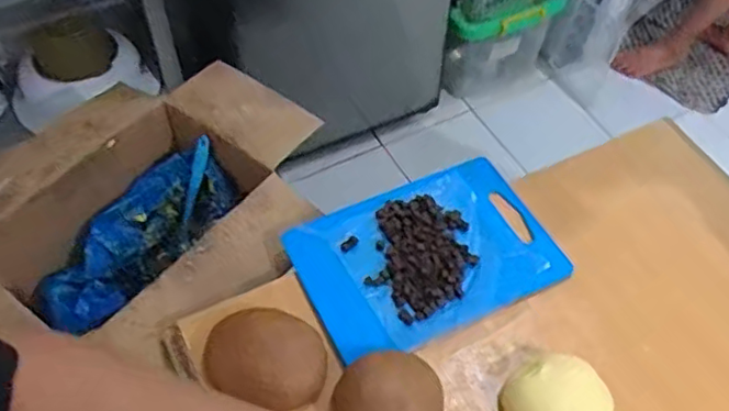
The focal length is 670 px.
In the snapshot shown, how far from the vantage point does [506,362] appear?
721mm

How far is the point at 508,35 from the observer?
1786 millimetres

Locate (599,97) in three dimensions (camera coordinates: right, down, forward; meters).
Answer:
(0.686, -0.315, 1.966)

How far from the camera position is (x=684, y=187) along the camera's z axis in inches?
33.30

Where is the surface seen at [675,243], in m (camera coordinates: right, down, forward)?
(0.372, 0.045, 0.806)

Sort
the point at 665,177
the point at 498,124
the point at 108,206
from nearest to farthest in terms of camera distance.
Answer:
the point at 665,177
the point at 108,206
the point at 498,124

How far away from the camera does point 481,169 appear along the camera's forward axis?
0.86 metres

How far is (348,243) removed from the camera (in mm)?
785

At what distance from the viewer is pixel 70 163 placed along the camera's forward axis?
88.6cm

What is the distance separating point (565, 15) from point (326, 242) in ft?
4.33

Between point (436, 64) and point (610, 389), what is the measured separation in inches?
47.72

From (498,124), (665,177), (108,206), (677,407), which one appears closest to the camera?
(677,407)

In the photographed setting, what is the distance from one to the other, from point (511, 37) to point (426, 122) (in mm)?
315

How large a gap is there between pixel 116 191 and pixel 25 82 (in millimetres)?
795

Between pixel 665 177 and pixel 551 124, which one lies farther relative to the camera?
pixel 551 124

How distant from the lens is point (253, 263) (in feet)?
2.68

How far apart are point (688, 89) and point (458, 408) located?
1.59 m

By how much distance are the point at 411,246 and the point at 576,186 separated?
0.24 metres

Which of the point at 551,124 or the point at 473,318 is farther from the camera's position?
the point at 551,124

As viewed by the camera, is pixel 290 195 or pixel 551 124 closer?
pixel 290 195

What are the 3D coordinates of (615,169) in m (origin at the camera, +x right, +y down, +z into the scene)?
(0.322, -0.046, 0.866)

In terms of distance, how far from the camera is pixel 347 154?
1755 millimetres

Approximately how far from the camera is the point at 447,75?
181.1 cm
